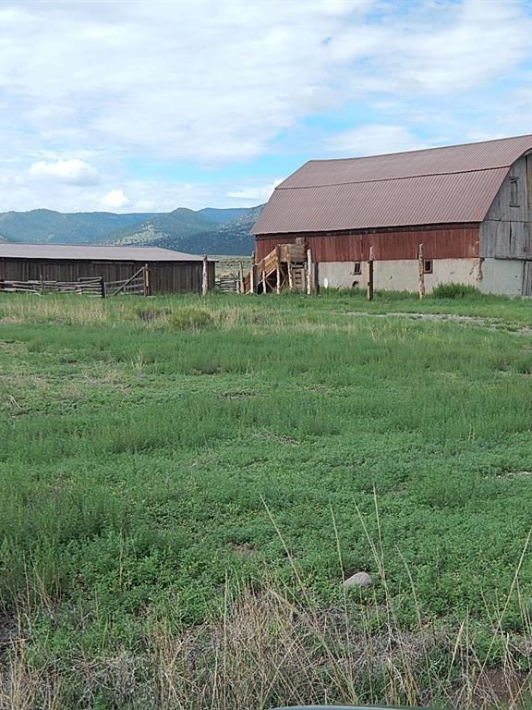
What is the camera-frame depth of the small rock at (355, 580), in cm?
735.0
